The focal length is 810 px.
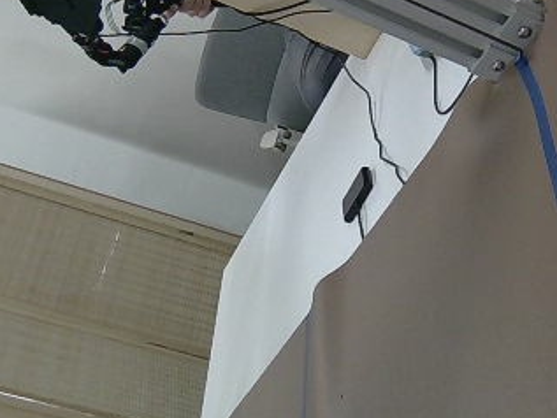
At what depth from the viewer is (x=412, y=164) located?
1.013 metres

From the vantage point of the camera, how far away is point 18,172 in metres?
2.672

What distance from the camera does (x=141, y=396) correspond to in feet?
7.425

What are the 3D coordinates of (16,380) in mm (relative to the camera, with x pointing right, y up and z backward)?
(-685, -451, -2173)

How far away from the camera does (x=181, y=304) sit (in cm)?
253.6

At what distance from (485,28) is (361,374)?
304mm

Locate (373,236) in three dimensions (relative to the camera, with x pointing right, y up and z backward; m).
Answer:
(0.090, -0.026, -0.762)

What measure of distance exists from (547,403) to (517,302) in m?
0.077

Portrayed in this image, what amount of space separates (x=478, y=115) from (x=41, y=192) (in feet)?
7.263

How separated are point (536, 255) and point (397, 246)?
8.51 inches

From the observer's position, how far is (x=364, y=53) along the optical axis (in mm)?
1346

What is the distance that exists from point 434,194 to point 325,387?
0.724 feet

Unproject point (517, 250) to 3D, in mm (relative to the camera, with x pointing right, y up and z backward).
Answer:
(155, -27, -515)

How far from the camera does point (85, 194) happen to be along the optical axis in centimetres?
269.5

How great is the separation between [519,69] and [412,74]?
543 mm

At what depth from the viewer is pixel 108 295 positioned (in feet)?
8.096

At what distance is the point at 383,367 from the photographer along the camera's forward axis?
650 millimetres

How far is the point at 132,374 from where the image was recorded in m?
2.300
